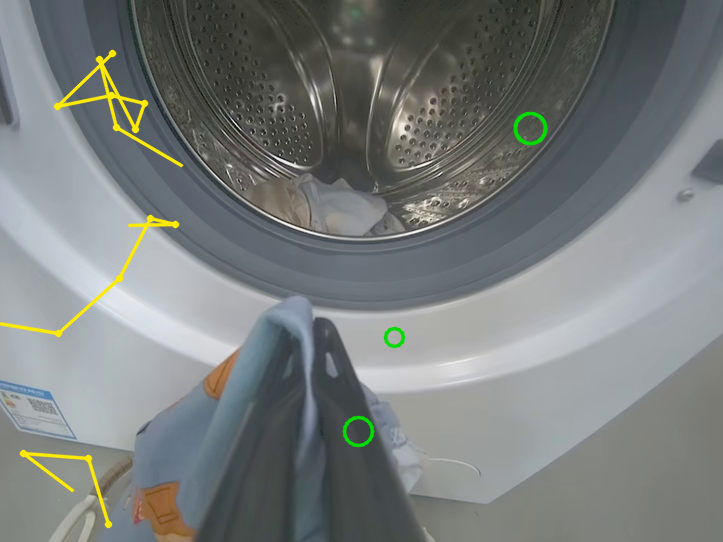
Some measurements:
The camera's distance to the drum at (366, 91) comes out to 18.3 inches.
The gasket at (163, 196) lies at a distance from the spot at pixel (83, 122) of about 2.2 inches.
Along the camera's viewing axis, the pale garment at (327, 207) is 15.9 inches out.
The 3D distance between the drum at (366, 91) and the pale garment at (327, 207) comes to 6.9 inches.
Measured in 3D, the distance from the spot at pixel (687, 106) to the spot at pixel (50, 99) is 13.0 inches.
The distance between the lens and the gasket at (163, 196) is 8.4 inches.
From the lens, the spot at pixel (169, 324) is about 10.7 inches away.
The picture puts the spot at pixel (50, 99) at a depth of 6.7 inches.
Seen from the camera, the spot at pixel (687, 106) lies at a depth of 7.6 inches.
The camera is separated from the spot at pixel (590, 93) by 9.2 inches.
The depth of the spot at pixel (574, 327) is 11.1 inches.
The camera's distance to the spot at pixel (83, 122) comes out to 7.0 inches.
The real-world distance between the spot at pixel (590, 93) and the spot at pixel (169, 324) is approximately 12.9 inches.
